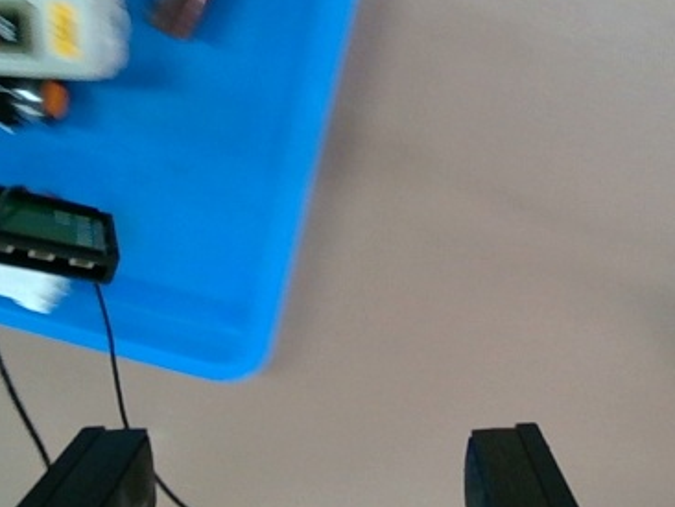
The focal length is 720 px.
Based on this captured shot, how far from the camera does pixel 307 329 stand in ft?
1.74

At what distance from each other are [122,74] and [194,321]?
18.4 centimetres

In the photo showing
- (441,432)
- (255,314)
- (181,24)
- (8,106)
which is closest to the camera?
(181,24)

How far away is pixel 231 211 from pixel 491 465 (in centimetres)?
38.2

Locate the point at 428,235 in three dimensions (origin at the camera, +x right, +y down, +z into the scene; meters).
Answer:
(0.063, -0.013, 0.491)

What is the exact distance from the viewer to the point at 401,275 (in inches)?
19.91

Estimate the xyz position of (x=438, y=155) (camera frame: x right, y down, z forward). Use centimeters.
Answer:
(6.6, -6.5, 46.7)

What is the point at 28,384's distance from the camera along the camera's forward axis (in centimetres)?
57.9

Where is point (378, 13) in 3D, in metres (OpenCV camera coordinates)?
(0.026, -0.148, 0.431)

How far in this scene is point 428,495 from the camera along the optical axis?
0.58 m

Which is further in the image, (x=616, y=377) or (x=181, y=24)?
(x=616, y=377)

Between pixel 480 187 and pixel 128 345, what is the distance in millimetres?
270

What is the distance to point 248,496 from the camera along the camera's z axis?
1.983 feet

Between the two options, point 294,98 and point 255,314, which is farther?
point 255,314

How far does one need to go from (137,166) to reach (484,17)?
0.824ft

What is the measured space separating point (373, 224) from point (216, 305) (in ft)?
0.44

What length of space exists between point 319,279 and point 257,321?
0.05m

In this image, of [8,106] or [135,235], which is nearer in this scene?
[8,106]

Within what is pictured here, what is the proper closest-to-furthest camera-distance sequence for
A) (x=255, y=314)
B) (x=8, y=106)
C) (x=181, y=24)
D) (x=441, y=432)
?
(x=181, y=24) → (x=8, y=106) → (x=255, y=314) → (x=441, y=432)

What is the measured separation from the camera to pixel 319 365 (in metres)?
0.54

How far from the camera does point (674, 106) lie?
1.435ft

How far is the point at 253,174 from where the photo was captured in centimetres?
48.4

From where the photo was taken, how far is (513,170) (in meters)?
0.47
